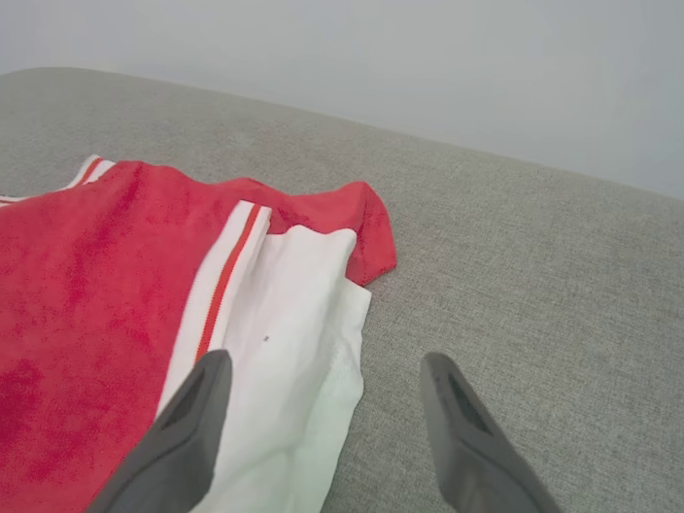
| the point at (549, 266) depth (from camera) | 25.1 centimeters |
| the point at (403, 273) depth (from camera) | 24.7 centimeters |
| the point at (123, 254) depth (from camera) | 20.5 centimeters |
| the point at (559, 76) depth (from camera) | 43.9 centimeters |
| the point at (580, 117) depth (from camera) | 45.3 centimeters |
